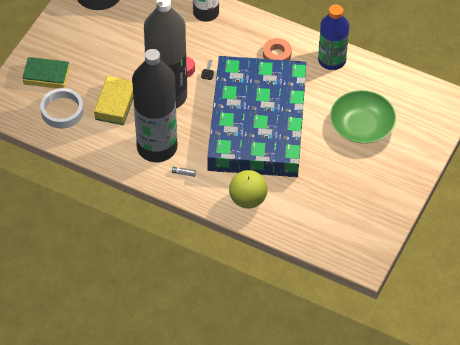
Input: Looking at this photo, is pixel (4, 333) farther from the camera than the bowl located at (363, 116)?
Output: yes
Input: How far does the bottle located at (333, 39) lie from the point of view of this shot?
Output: The camera is 12.6 feet from the bottle located at (333, 39).
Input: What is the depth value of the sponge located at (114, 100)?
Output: Maybe 12.5 feet.
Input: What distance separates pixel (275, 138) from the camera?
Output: Estimated at 12.3 feet.
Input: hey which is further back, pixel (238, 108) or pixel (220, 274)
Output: Pixel (220, 274) is more distant.
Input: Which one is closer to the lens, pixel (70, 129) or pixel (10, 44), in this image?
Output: Should be pixel (70, 129).
